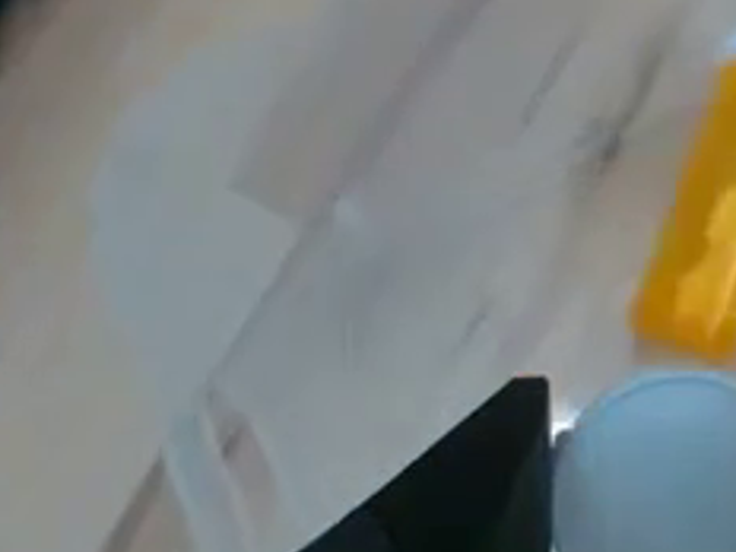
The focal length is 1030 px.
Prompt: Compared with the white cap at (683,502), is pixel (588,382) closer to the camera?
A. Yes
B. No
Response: B.

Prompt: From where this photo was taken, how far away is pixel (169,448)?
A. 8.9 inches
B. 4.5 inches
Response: A.

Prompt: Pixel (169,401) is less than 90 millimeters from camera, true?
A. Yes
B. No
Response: B.

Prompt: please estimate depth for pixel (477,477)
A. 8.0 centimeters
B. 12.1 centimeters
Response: A.

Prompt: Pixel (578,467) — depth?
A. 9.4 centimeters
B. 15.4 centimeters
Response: A.

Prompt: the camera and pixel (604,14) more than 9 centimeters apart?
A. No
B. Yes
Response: B.

